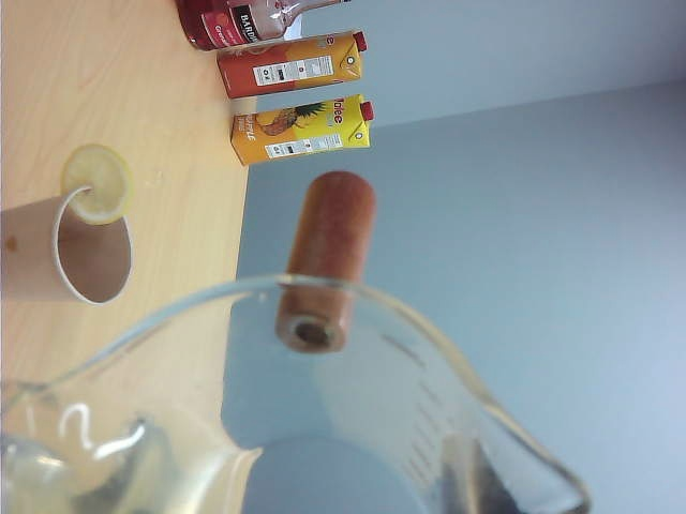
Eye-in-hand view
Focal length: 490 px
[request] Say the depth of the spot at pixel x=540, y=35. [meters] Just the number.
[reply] 2.08
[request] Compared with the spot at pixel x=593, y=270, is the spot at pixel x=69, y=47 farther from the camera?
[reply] no
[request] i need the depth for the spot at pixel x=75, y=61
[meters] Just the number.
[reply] 0.45
